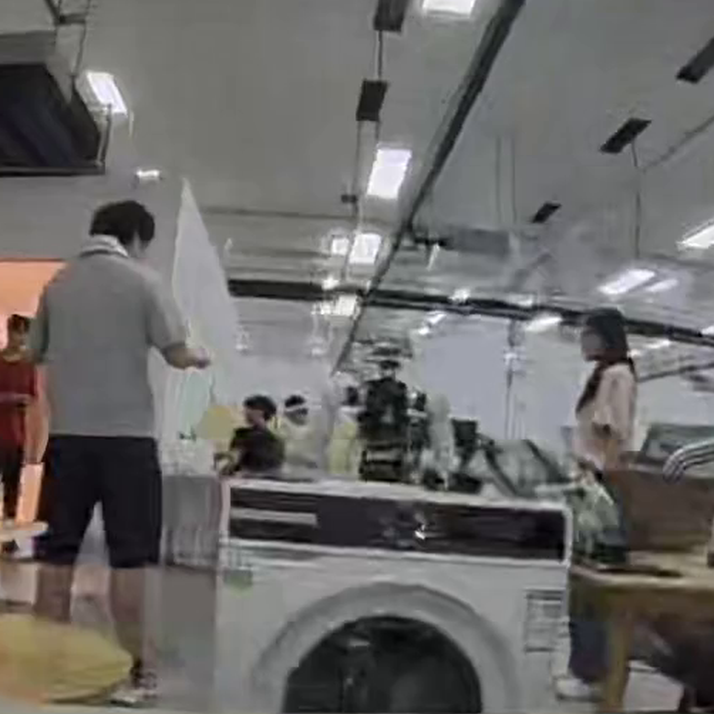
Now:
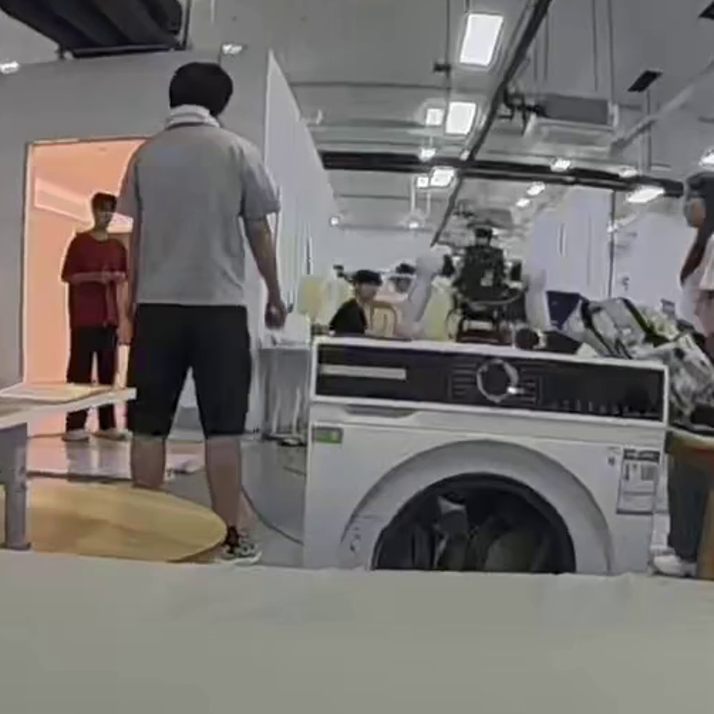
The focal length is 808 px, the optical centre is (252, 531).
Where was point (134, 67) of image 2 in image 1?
[52, 190]
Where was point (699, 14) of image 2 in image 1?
[599, 148]
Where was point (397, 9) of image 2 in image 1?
[308, 140]
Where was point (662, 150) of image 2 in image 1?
[559, 279]
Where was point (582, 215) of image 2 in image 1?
[480, 343]
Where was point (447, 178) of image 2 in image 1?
[349, 307]
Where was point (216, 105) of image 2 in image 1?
[133, 239]
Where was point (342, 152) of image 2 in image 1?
[249, 280]
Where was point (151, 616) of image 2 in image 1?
out of view
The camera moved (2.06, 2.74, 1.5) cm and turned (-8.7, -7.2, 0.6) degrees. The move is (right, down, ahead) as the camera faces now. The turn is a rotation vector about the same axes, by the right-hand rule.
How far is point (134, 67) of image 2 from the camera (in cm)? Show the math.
Same point in image 1: (52, 190)
Lens distortion: too large to triangulate
Estimated depth: about 576.4 cm
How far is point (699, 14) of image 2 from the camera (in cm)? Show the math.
Same point in image 1: (599, 148)
Lens distortion: too large to triangulate
Estimated depth: about 633.4 cm
